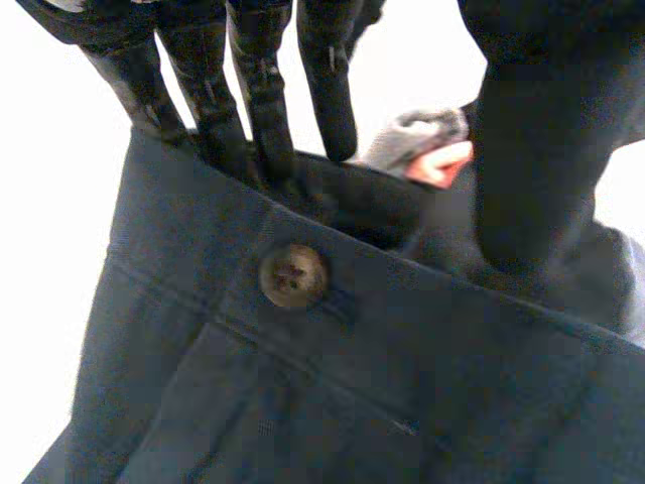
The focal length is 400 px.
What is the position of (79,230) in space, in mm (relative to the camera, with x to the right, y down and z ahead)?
(-366, -22, 587)

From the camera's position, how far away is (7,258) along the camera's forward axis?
1.695 ft

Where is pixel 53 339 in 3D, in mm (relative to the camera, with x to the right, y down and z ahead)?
(-368, 128, 535)

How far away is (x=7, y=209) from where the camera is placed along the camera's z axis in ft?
1.734

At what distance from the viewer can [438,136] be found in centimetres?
46.3

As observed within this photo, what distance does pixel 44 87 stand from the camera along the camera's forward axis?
0.597 meters

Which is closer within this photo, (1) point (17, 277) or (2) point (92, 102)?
(1) point (17, 277)

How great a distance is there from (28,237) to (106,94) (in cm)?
27.7

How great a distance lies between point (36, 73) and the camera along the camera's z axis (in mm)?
593

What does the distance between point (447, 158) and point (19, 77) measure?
61.9 centimetres

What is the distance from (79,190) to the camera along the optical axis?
1.968ft

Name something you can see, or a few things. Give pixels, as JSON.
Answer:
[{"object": "button", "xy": [292, 275]}, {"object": "waistband", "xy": [403, 292]}]

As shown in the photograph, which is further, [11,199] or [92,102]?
[92,102]

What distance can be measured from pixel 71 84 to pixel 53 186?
0.178m

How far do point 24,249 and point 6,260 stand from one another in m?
0.025

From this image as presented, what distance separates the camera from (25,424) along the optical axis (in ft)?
1.620

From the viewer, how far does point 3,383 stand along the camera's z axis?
487mm
